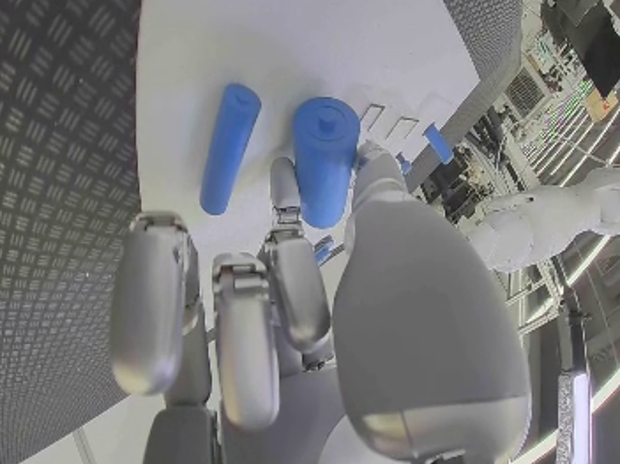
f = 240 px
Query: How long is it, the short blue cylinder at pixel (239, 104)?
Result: About 5 centimetres
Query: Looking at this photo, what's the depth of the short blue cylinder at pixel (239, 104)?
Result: About 7 centimetres
